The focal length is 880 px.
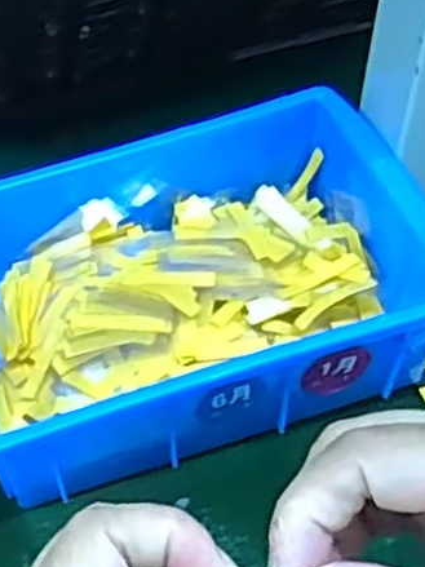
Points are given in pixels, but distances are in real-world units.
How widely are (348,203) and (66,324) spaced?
0.143 m

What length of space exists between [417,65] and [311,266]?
9.0 centimetres

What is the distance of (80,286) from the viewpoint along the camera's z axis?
0.387 m

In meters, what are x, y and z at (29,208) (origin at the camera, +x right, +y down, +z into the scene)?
(-0.085, -0.034, 0.408)

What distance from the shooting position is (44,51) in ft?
1.529

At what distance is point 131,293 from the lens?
0.379 meters

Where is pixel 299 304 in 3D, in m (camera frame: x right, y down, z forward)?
(0.036, 0.010, 0.378)

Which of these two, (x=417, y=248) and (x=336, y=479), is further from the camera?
(x=417, y=248)

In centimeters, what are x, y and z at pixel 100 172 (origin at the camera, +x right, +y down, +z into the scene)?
(-5.3, -5.1, 41.6)

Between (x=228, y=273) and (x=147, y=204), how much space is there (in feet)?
0.190

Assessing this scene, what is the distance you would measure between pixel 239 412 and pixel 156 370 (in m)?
0.039

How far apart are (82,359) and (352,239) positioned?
130 mm

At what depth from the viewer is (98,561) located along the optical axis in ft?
0.648

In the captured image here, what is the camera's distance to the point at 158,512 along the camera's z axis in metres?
0.209

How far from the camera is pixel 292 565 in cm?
20.5

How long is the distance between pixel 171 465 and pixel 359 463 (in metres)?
0.169

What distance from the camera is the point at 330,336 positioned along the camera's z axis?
0.338m

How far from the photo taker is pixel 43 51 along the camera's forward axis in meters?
0.465

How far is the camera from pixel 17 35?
0.442 metres
